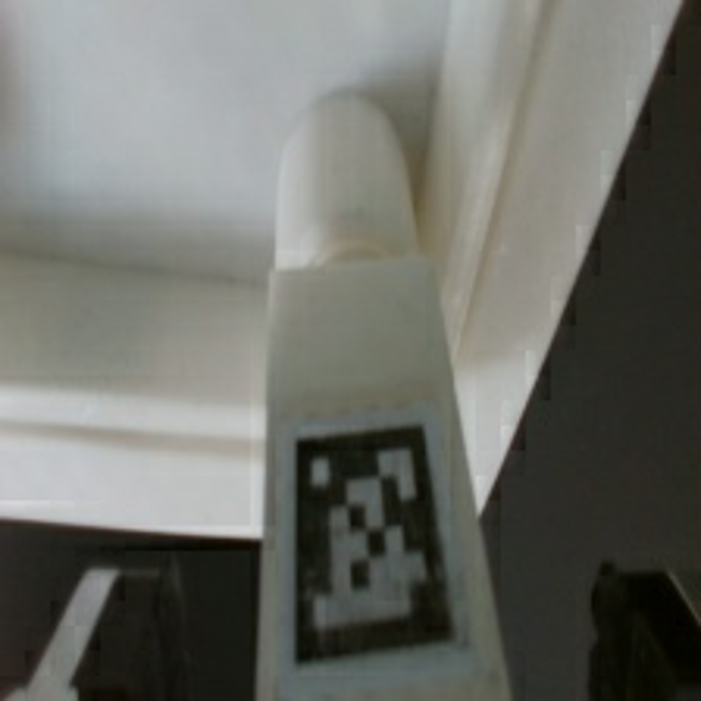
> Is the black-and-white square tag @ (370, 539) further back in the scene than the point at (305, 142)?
No
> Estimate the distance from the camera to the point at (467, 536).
About 6.6 centimetres
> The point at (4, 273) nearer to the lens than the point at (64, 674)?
No
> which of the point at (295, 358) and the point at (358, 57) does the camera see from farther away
The point at (358, 57)
